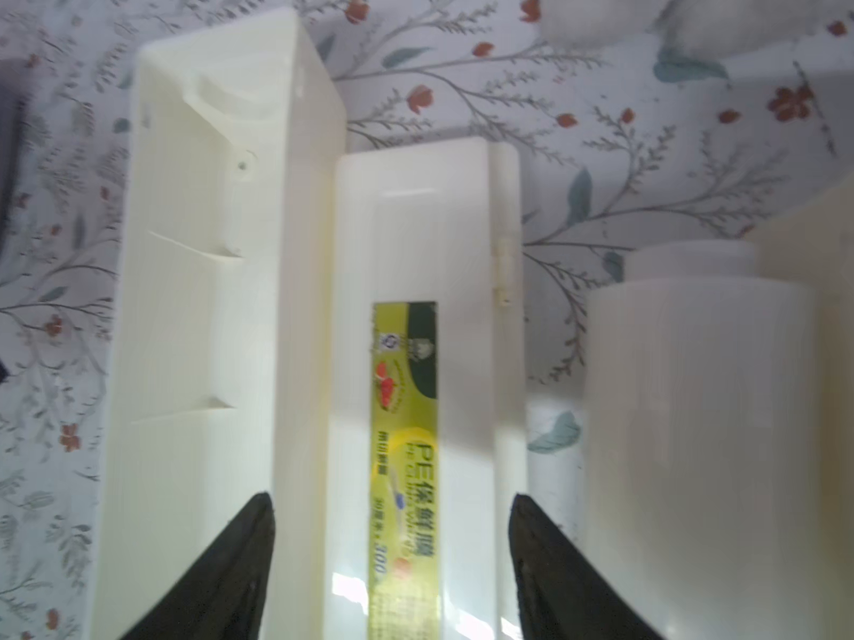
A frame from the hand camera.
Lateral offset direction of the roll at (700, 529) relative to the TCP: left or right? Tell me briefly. The roll at (700, 529) lies to the gripper's right.
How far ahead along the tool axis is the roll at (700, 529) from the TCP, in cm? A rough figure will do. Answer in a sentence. In the gripper's forward direction, the gap from the tips to the roll at (700, 529) measures 1 cm.
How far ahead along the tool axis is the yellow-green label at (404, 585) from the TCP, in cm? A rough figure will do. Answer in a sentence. The approach depth from the fingertips to the yellow-green label at (404, 585) is about 2 cm.
